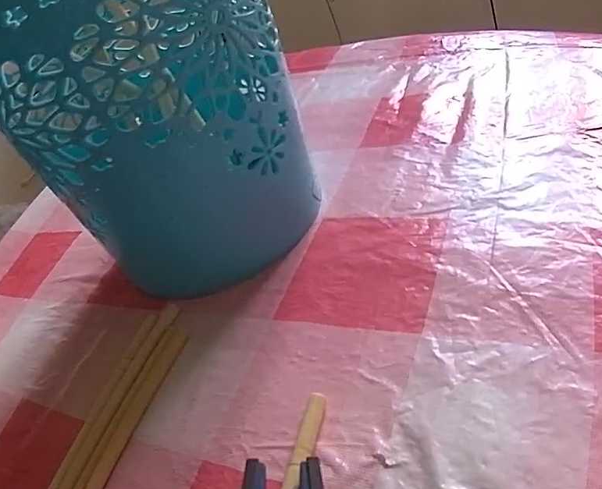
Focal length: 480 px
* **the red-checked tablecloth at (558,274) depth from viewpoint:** 14.5 cm
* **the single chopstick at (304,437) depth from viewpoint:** 13.0 cm
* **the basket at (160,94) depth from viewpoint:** 13.9 cm
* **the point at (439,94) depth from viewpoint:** 26.4 cm
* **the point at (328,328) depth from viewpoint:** 16.0 cm
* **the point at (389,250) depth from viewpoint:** 18.0 cm
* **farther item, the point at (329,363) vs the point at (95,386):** the point at (95,386)
